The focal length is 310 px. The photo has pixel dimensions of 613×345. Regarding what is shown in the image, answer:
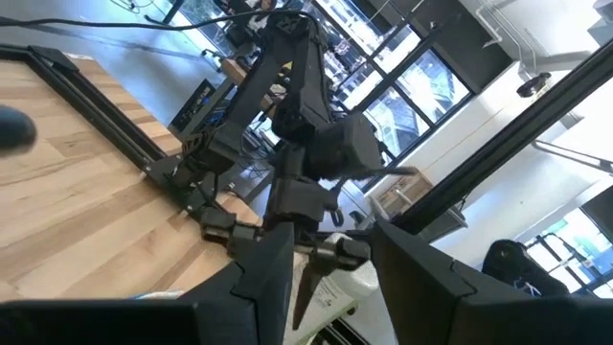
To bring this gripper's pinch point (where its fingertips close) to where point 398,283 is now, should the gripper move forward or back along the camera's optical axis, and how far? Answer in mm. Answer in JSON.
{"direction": "back", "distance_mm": 26}

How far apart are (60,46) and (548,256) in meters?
5.39

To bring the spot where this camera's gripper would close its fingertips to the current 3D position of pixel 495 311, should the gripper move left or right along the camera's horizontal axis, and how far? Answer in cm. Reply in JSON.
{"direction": "right", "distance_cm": 1.9}

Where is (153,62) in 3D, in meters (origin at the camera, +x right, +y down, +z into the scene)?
(-1.538, -1.119, 3.062)

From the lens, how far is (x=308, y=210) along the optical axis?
300 millimetres

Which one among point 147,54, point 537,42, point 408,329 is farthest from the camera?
point 537,42

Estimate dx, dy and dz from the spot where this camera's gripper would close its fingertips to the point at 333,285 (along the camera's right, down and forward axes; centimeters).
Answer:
(2.6, 13.8, 33.6)

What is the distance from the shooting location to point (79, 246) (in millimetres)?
408

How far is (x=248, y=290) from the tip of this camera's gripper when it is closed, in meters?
0.05

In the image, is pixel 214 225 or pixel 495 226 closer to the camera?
pixel 214 225

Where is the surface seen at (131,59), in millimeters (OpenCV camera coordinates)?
(-1598, -1044, 2780)

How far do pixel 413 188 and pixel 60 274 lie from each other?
4337mm

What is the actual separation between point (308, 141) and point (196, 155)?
280 mm

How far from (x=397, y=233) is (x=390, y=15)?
171.15 inches

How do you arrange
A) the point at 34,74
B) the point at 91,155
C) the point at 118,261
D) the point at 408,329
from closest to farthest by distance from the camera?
the point at 408,329 < the point at 118,261 < the point at 91,155 < the point at 34,74

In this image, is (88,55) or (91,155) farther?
(88,55)

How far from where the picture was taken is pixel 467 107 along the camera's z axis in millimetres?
4115

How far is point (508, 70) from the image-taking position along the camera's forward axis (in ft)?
12.87

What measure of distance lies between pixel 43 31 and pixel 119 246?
256.6 cm

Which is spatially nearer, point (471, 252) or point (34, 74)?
point (34, 74)

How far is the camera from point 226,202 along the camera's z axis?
728 mm

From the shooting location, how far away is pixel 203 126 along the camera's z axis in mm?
2010

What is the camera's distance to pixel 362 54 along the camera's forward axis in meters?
3.94

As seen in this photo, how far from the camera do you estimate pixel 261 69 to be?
56.0cm

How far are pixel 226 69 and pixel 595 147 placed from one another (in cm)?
352.5

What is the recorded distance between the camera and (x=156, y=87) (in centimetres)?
274.7

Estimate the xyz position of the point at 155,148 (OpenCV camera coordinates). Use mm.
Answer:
(-322, -58, 652)
